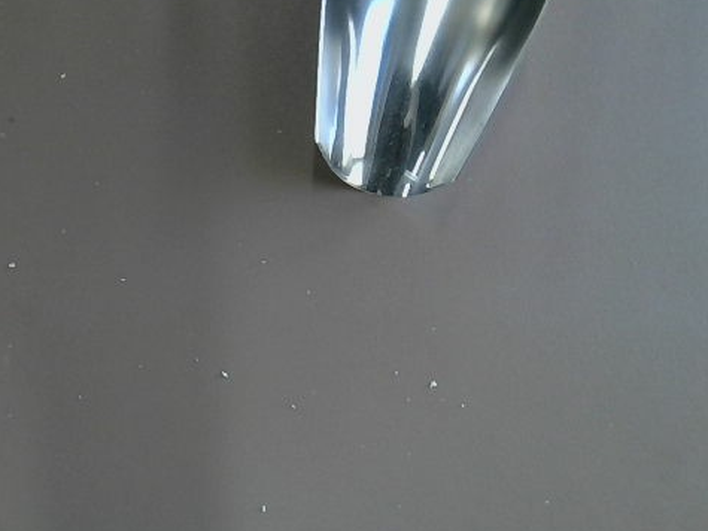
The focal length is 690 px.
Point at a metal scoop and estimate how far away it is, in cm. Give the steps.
Location: (425, 32)
Edges: (318, 75), (510, 75)
Span in the image = 510 - 318 = 192 px
Real span ≈ 8.6 cm
Depth = focal length · real span / span in the image = 690 · 8.6 / 192 = 30.9 cm
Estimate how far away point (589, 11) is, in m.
0.33
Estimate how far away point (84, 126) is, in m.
0.34
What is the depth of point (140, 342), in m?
0.34
